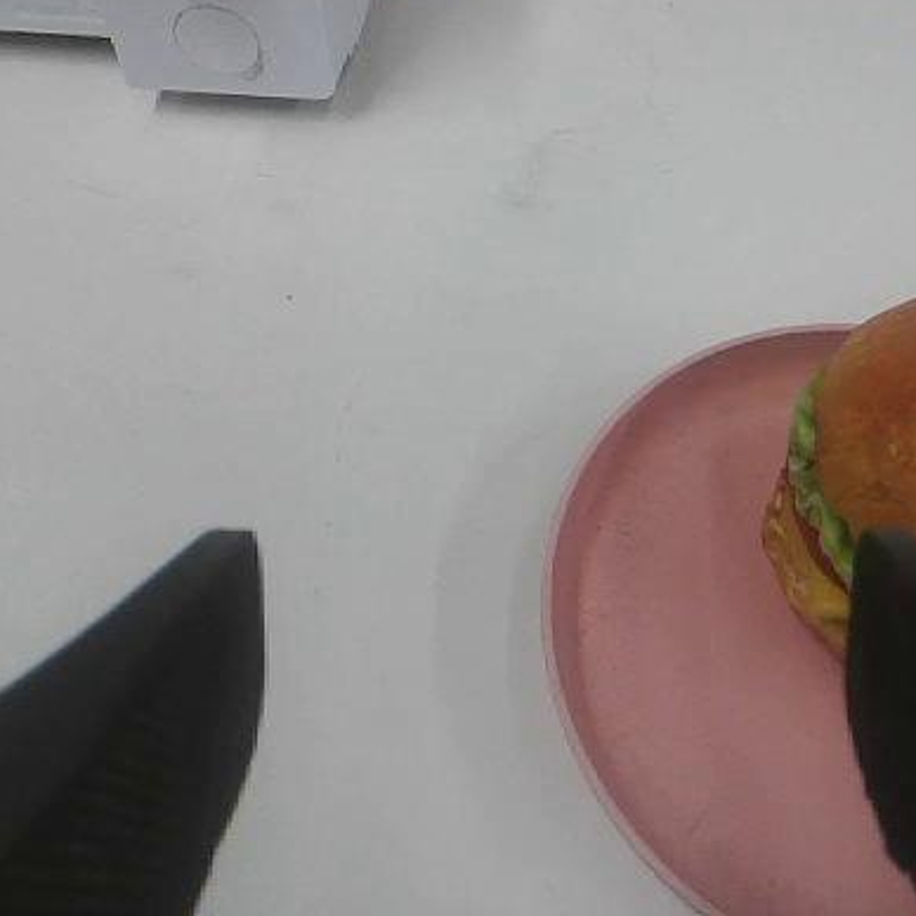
How do I get my jaws over to the pink plate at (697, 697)? Need all three directions. Reply in plain English.
=> Reaching the pink plate means the fingers travel 4.4 centimetres to the right, 15.9 centimetres down and 18.0 centimetres forward.
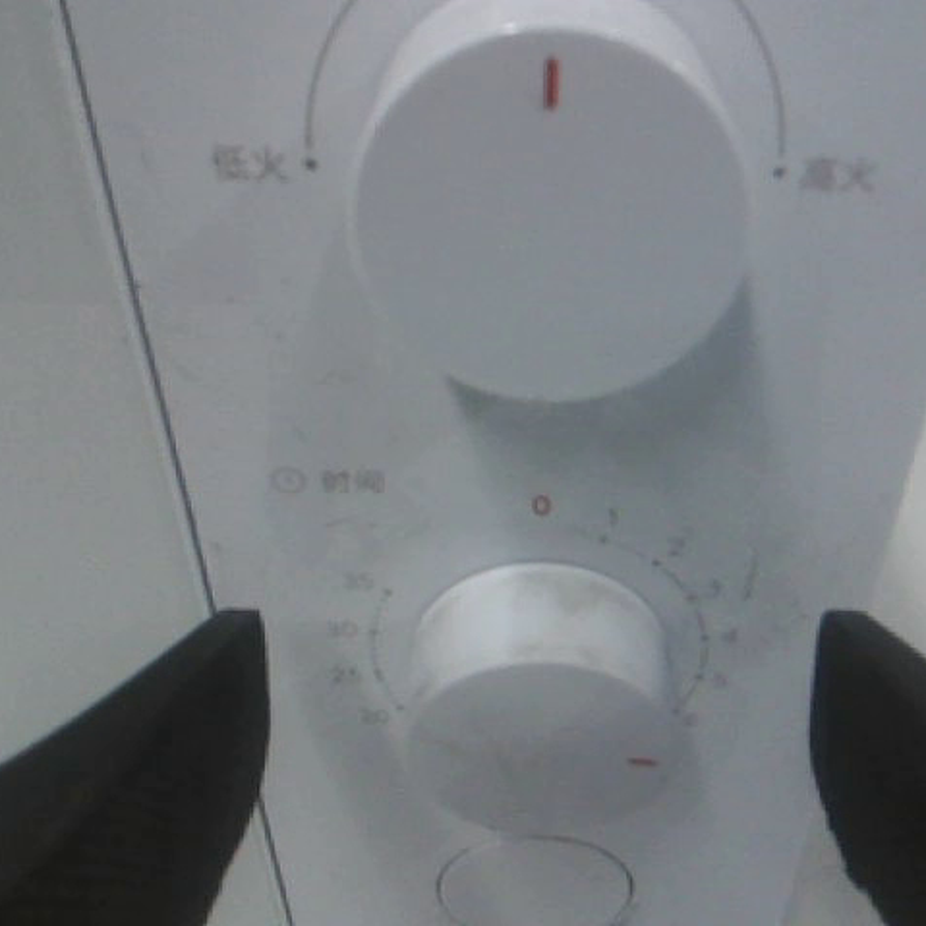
How do I get my jaws over to the round flush button at (536, 878)? Need all three directions. Reply in plain English.
=> Reaching the round flush button at (536, 878) means the fingers travel 0.1 centimetres to the left, 6.9 centimetres down and 3.5 centimetres forward.
